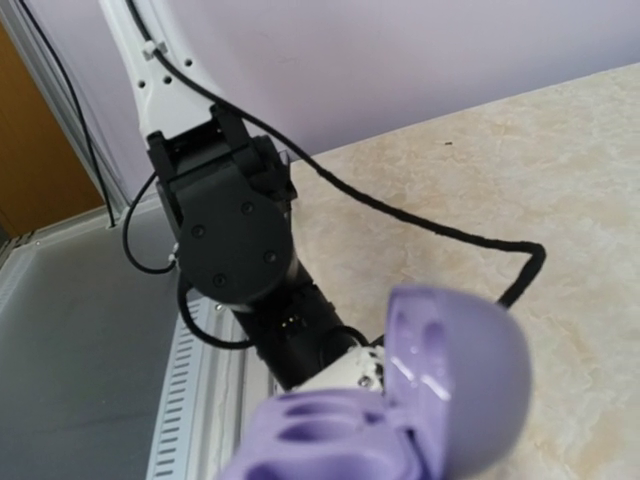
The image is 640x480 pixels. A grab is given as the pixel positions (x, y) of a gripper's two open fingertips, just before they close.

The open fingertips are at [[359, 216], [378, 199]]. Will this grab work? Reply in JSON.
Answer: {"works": true}

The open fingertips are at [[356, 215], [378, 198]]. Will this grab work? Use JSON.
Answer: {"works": true}

